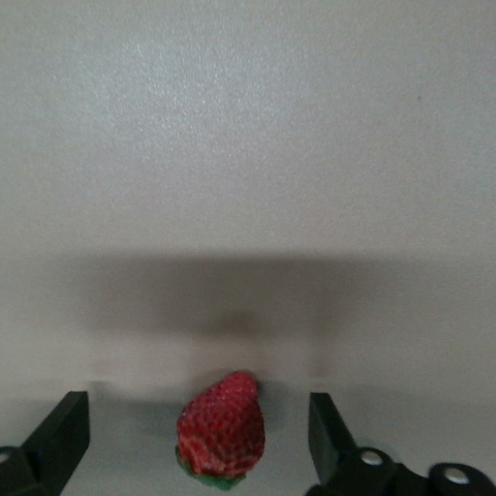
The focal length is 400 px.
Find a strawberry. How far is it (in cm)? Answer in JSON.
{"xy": [222, 424], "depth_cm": 13.6}
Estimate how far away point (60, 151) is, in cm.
14.5
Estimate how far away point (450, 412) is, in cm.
15.7
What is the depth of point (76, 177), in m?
0.146
